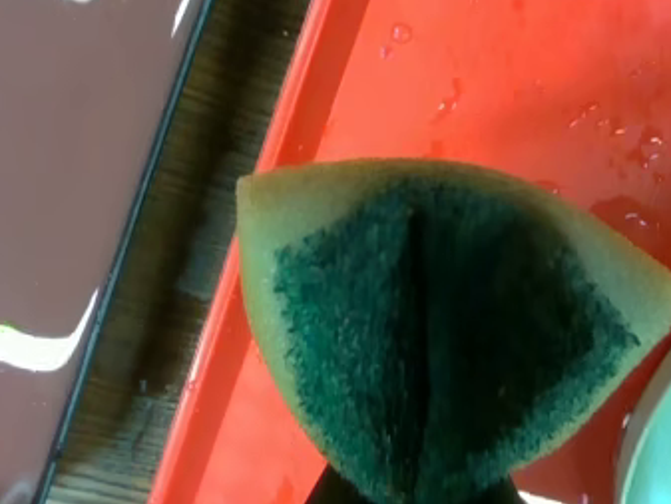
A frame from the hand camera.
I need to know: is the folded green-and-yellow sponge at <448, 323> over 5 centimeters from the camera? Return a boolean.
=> true
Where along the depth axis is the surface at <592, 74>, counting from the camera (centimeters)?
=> 17.2
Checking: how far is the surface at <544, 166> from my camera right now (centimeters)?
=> 18.2
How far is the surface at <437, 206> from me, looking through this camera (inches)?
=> 3.1
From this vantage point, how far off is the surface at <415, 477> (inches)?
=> 2.8
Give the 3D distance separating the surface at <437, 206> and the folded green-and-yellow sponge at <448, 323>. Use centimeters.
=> 1.4
